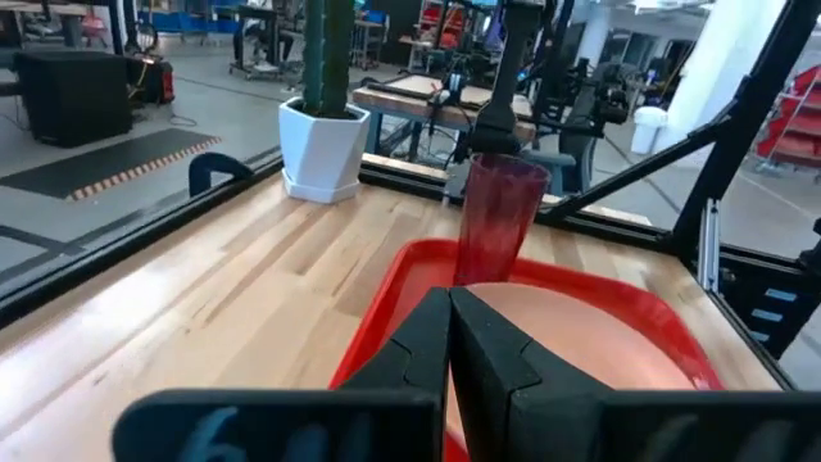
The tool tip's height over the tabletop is 21 centimetres.
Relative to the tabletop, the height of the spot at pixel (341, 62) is 22 centimetres.
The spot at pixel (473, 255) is 5 centimetres above the tabletop.
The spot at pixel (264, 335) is 0 centimetres above the tabletop.
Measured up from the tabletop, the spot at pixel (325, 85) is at 18 centimetres.
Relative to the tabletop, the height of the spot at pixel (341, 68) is 21 centimetres.
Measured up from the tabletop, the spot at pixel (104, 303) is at 0 centimetres.
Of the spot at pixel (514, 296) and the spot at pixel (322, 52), the spot at pixel (514, 296) is lower.
